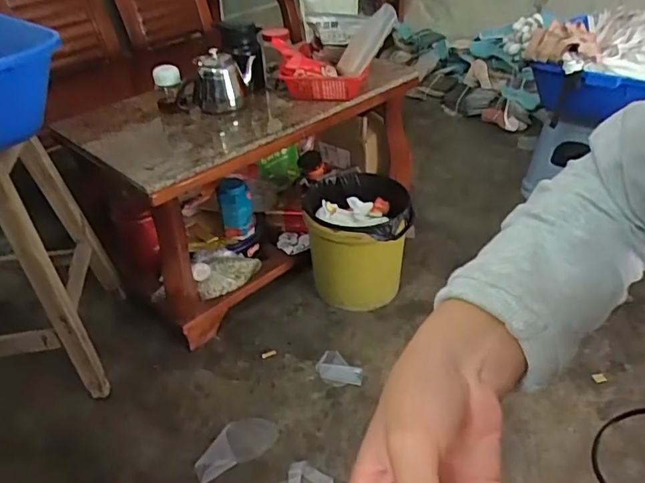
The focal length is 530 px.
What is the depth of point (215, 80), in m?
1.343
